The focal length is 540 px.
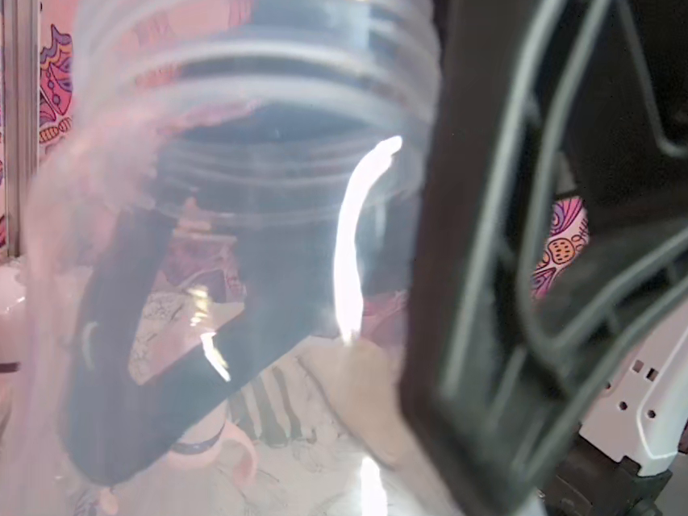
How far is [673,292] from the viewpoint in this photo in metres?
0.076

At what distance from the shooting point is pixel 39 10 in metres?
0.759

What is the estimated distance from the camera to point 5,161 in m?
0.776

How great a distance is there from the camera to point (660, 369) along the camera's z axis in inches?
16.39

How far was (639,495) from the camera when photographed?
1.402 feet

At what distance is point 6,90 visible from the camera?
0.752m

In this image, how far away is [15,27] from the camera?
73.9cm

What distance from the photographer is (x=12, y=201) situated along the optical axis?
0.796m
